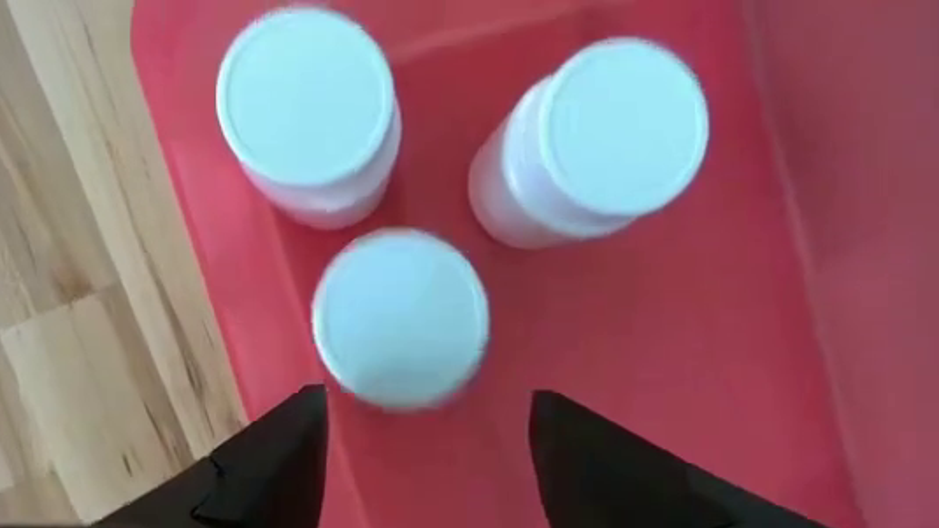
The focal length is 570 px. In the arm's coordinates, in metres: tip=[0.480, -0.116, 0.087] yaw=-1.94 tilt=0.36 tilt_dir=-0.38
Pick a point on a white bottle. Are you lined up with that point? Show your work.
White bottle: pixel (306, 106)
Where the gripper would land: (437, 416)
Gap right in the picture ≈ -0.026 m
Gap up in the picture ≈ 0.062 m
Picture right, in the arm's axes = (cos(yaw), sin(yaw)) = (cos(-1.94), sin(-1.94)) = (-0.361, -0.933)
Picture up, in the arm's axes = (-sin(yaw), cos(yaw)) = (0.933, -0.361)
Move = gap right × picture right + gap up × picture up = -0.026 × (-0.361, -0.933) + 0.062 × (0.933, -0.361) = (0.067, 0.002) m
Goal = tip + move = (0.480, -0.116) + (0.067, 0.002) = (0.547, -0.114) m
Length of the move = √(0.067² + 0.002²) = 0.067 m
Lined up (within 0.02 m)? 0.067 ≥ 0.02, so no
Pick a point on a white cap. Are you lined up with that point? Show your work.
White cap: pixel (401, 300)
Where the gripper would land: (437, 416)
Gap right in the picture ≈ -0.007 m
Gap up in the picture ≈ 0.023 m
Picture right, in the arm's axes = (cos(yaw), sin(yaw)) = (cos(-1.94), sin(-1.94)) = (-0.361, -0.933)
Picture up, in the arm's axes = (-sin(yaw), cos(yaw)) = (0.933, -0.361)
Move = gap right × picture right + gap up × picture up = -0.007 × (-0.361, -0.933) + 0.023 × (0.933, -0.361) = (0.024, -0.002) m
Goal = tip + move = (0.480, -0.116) + (0.024, -0.002) = (0.504, -0.118) m
Length of the move = √(0.024² + (-0.002)²) = 0.024 m
Lined up (within 0.02 m)? 0.024 ≥ 0.02, so no
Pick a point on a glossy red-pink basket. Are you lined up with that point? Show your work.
Glossy red-pink basket: pixel (731, 325)
Where the gripper would land: (437, 416)
Gap right in the picture ≈ 0.107 m
Gap up in the picture ≈ 0.018 m
Picture right, in the arm's axes = (cos(yaw), sin(yaw)) = (cos(-1.94), sin(-1.94)) = (-0.361, -0.933)
Picture up, in the arm's axes = (-sin(yaw), cos(yaw)) = (0.933, -0.361)
Move = gap right × picture right + gap up × picture up = 0.107 × (-0.361, -0.933) + 0.018 × (0.933, -0.361) = (-0.022, -0.106) m
Goal = tip + move = (0.480, -0.116) + (-0.022, -0.106) = (0.458, -0.222) m
Length of the move = √((-0.022)² + (-0.106)²) = 0.108 m
Lined up (within 0.02 m)? 0.108 ≥ 0.02, so no
